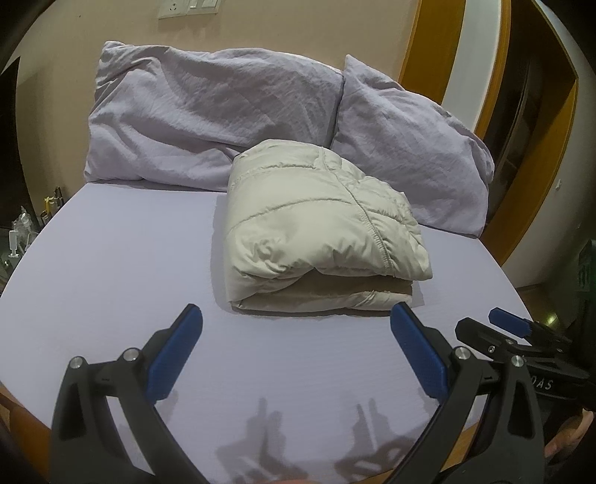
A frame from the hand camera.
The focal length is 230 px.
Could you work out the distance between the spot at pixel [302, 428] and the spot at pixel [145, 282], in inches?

9.9

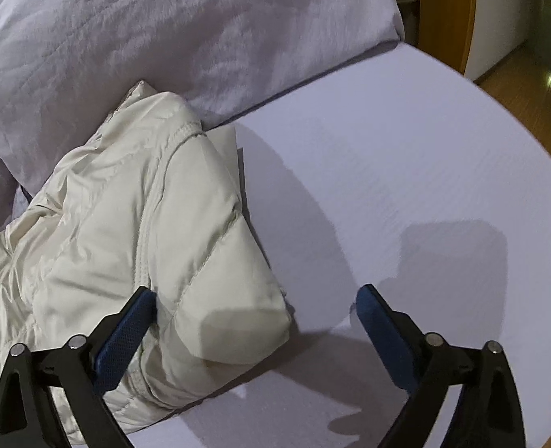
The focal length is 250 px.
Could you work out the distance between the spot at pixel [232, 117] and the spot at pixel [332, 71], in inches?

4.6

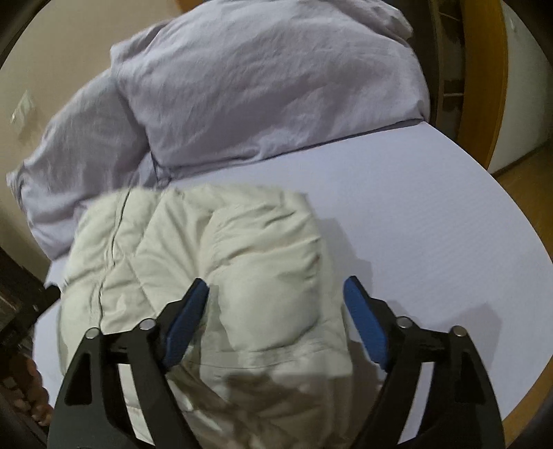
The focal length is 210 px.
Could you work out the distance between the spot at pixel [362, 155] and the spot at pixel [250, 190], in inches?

8.1

